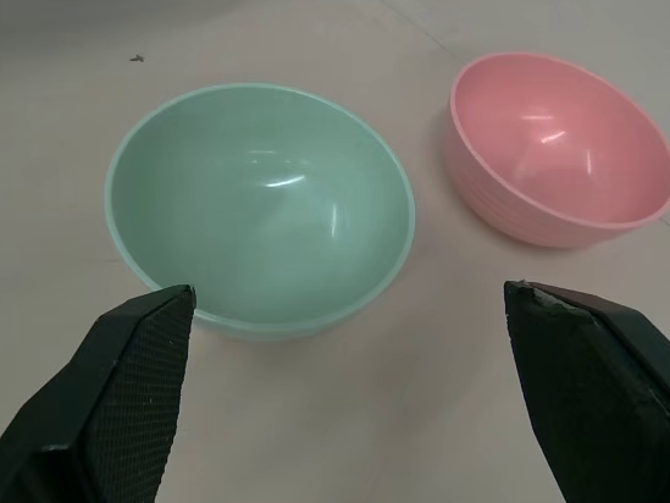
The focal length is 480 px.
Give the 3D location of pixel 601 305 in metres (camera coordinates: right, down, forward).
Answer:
(0.043, 0.009, 0.080)

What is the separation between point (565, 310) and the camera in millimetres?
80

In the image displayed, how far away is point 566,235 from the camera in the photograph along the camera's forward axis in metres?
0.250

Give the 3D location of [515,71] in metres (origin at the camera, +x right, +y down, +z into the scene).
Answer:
(0.112, -0.112, 0.303)

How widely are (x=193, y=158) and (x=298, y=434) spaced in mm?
136

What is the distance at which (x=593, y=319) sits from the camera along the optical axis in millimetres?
76

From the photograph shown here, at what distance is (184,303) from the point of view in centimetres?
9.4

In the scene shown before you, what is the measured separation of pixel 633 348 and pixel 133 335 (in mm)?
72

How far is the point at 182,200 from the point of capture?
23.2 centimetres

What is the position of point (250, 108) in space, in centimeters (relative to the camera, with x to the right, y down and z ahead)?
(-4.2, -7.1, 23.7)

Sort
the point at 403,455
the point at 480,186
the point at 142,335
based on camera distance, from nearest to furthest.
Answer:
the point at 142,335 → the point at 403,455 → the point at 480,186

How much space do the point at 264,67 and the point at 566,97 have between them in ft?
0.650

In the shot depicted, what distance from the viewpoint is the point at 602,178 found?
0.309m

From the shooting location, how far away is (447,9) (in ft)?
1.373

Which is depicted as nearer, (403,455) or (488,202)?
(403,455)

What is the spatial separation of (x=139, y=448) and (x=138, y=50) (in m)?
0.298

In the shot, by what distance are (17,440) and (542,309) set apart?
8.2 cm

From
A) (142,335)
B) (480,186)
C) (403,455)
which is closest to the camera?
(142,335)

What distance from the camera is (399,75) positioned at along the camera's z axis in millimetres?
354

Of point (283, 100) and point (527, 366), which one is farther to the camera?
point (283, 100)

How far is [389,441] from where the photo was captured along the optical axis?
0.202m

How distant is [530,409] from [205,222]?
18.6 centimetres

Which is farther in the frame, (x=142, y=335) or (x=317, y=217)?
(x=317, y=217)
